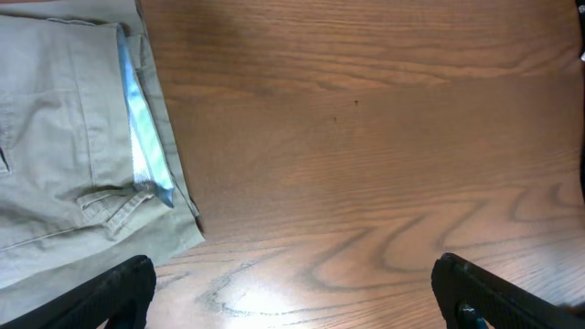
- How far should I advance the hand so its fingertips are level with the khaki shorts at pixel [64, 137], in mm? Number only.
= 175
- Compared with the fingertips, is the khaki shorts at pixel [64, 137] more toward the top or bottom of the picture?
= top
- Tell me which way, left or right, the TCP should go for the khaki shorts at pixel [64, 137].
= left
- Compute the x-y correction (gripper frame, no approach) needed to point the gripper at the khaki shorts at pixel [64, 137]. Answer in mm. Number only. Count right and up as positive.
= [-205, -21]
